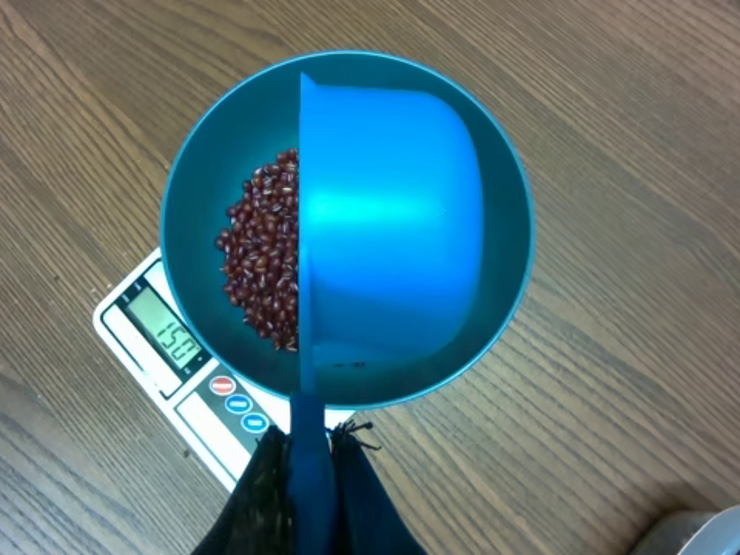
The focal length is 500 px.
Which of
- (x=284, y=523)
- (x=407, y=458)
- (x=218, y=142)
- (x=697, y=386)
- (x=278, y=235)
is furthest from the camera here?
(x=697, y=386)

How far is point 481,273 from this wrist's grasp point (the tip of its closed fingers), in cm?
17.5

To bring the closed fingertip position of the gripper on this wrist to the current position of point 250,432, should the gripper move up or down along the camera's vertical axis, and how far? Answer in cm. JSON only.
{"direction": "down", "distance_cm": 5.5}

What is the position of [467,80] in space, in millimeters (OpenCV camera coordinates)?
(68, -138, 357)

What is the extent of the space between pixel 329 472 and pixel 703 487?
330 millimetres

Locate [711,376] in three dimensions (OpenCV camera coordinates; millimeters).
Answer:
(210, 62, 328)

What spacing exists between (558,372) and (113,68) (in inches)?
14.41

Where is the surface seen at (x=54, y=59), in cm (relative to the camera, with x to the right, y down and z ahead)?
(-22.8, -15.8, 33.9)

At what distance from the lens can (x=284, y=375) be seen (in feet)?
0.772

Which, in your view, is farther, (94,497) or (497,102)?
(497,102)

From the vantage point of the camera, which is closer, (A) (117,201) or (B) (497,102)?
(A) (117,201)

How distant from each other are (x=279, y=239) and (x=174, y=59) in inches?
7.07

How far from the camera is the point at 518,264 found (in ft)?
0.753

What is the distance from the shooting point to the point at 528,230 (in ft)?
0.742

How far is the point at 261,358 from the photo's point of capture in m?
0.241

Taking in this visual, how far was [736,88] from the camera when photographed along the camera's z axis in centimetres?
36.8

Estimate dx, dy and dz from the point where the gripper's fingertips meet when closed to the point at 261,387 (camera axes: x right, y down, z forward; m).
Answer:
(-0.037, 0.012, 0.111)

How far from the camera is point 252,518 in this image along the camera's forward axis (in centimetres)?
6.0

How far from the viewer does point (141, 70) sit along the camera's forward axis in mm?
342

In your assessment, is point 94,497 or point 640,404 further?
point 640,404

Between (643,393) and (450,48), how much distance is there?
262 millimetres

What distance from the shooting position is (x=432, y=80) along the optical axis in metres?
0.241

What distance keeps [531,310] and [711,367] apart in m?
0.115

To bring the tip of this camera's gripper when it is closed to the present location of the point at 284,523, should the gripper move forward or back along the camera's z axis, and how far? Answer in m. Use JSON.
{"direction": "back", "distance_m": 0.035}

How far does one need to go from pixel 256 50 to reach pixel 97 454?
0.954ft

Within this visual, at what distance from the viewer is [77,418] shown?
29.5 centimetres

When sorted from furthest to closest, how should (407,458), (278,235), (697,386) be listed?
(697,386) → (407,458) → (278,235)
